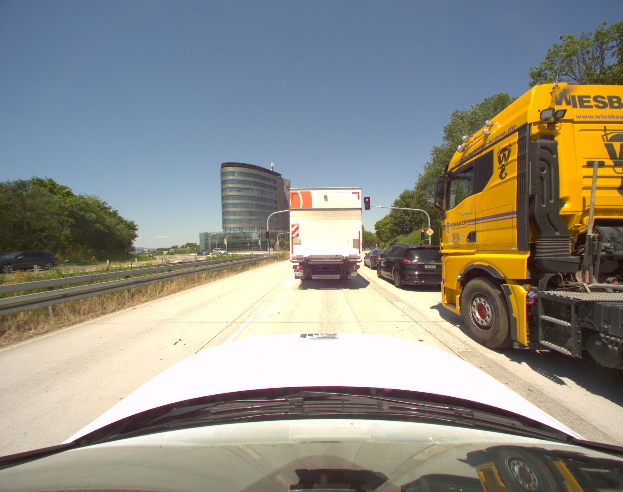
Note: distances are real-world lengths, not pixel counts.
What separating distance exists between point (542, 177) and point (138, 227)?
3044 inches

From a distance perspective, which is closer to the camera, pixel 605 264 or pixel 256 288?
pixel 605 264

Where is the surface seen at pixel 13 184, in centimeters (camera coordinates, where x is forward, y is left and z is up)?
(2031, 2633, 520)

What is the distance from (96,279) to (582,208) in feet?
31.7

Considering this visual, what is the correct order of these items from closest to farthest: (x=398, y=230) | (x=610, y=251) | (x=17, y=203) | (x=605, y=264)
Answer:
(x=610, y=251), (x=605, y=264), (x=17, y=203), (x=398, y=230)

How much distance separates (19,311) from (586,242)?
901 centimetres

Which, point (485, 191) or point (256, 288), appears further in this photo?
point (256, 288)

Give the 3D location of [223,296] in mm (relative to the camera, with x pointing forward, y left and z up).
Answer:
(7433, 2952, -1637)

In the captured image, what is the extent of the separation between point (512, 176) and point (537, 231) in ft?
2.55

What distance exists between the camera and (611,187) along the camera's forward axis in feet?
9.66

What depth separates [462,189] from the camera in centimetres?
440

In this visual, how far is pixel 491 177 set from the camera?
3477 mm

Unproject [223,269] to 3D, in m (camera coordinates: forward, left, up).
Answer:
(14.87, 5.87, -1.56)

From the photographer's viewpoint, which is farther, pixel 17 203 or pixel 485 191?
pixel 17 203

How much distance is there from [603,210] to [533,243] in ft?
3.27

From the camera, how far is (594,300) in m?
2.33

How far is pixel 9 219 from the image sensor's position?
68.6ft

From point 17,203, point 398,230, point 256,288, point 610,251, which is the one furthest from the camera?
point 398,230

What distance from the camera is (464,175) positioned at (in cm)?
417

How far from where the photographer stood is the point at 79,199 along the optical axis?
2768 centimetres

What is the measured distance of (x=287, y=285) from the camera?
956cm

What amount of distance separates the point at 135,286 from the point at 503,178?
9173 millimetres

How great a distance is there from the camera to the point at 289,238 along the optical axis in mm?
7978
